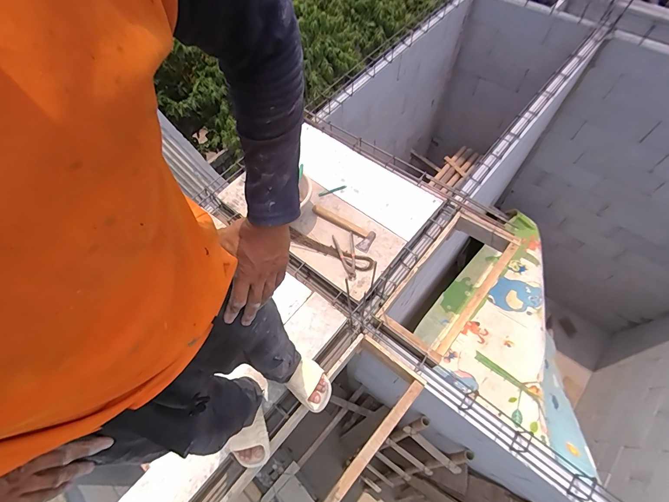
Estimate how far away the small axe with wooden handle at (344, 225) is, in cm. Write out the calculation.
Opposite edges: (312, 210), (374, 240)
True size ~ 31.0 cm
Size in the image = sqrt((374 - 312)**2 + (240 - 210)**2) = 69 px
Focal length ~ 340 px
Depth = focal length * true size / size in the image = 340 * 31.0 / 69 = 152.8 cm
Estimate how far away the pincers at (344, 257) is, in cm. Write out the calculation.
Opposite edges: (332, 234), (355, 277)
True size ~ 20.8 cm
Size in the image = sqrt((355 - 332)**2 + (277 - 234)**2) = 49 px
Depth = focal length * true size / size in the image = 340 * 20.8 / 49 = 144.3 cm
